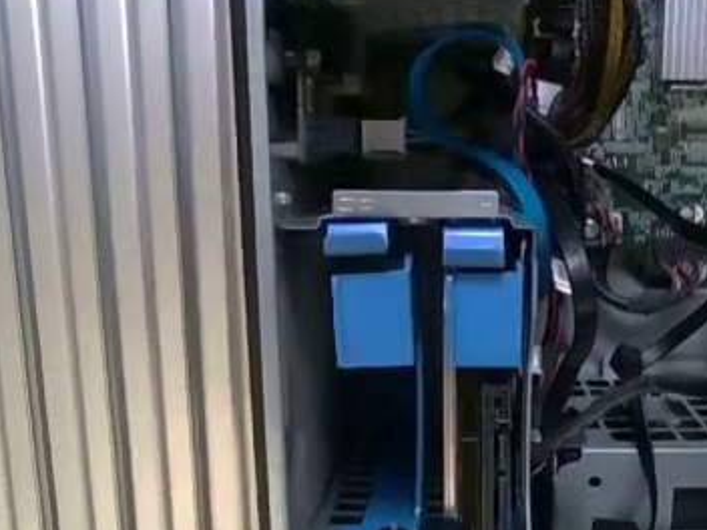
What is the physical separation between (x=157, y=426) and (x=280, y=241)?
220 mm

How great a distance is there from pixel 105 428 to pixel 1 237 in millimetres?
102

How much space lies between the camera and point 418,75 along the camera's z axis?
0.27 metres

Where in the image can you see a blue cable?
[515, 175]

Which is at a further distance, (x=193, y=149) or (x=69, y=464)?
(x=69, y=464)

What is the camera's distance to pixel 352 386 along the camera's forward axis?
349 mm

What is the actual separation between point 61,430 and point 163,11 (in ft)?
0.67

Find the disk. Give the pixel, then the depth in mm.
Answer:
[483, 460], 225 mm

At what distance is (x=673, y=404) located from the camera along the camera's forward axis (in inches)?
12.36

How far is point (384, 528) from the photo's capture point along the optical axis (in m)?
0.26

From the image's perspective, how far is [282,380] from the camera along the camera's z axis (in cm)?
21.5

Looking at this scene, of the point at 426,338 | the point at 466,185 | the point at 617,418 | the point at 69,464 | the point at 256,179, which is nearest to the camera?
the point at 256,179

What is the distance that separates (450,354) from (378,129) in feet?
0.28

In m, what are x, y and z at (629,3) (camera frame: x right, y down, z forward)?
(0.090, -0.085, 0.252)

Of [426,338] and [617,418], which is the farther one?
[617,418]

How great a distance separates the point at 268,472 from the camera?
21.6 centimetres

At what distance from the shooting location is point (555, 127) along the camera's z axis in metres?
0.28

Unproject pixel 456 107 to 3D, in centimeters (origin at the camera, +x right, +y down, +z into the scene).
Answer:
(3.7, -5.6, 28.2)

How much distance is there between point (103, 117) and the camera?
0.38 metres
